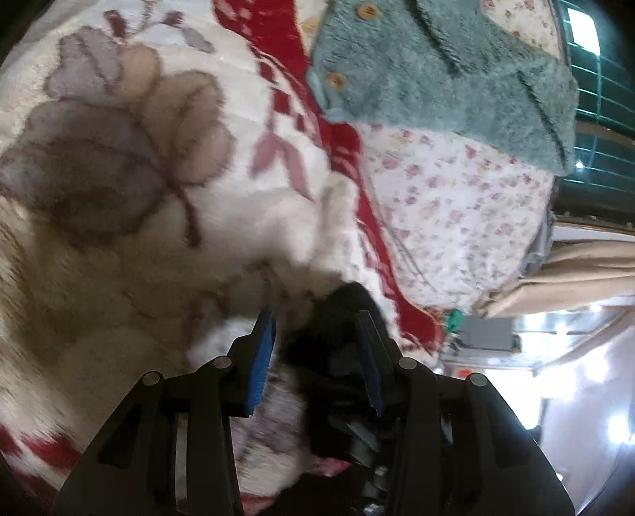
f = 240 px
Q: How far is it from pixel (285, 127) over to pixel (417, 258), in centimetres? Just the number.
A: 51.6
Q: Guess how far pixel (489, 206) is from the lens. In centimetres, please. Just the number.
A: 50.0
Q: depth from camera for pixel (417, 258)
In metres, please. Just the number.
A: 0.594
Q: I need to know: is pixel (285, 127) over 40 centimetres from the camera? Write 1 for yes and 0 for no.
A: 0
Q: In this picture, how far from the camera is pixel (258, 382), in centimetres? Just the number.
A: 8.1
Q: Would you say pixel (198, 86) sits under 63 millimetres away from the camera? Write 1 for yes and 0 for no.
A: 0
